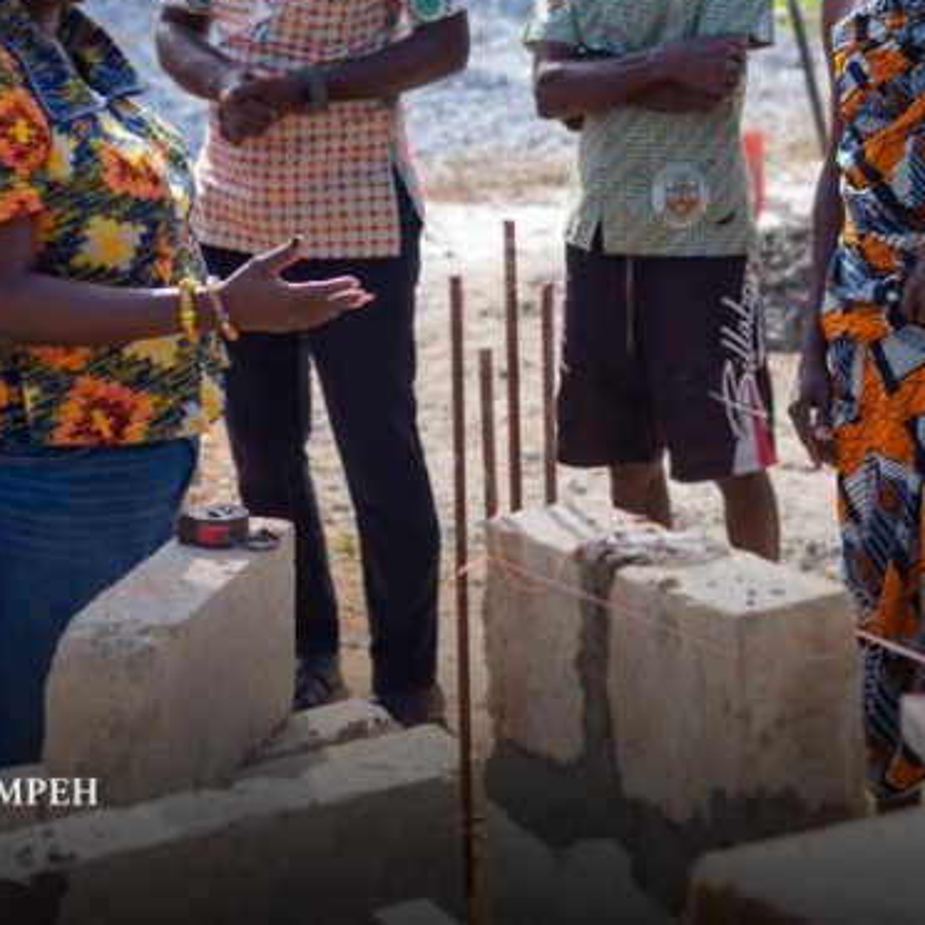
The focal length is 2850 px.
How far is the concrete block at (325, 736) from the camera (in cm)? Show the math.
Edges: (231, 782), (388, 715)
Physical size ~ 21.9 cm
Apparent size = sqrt((388 - 231)**2 + (782 - 715)**2) = 171 px
Distance = focal length * physical size / apparent size = 2850 * 21.9 / 171 = 365.0 cm
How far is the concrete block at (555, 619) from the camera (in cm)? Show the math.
Edges: (556, 505), (534, 754)
Physical size ~ 34.9 cm
Apparent size = sqrt((556 - 534)**2 + (754 - 505)**2) = 250 px
Distance = focal length * physical size / apparent size = 2850 * 34.9 / 250 = 397.9 cm
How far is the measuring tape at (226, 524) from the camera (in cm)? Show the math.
Edges: (175, 529), (276, 530)
Physical size ~ 13.0 cm
Apparent size = sqrt((276 - 175)**2 + (530 - 529)**2) = 101 px
Distance = focal length * physical size / apparent size = 2850 * 13.0 / 101 = 366.8 cm
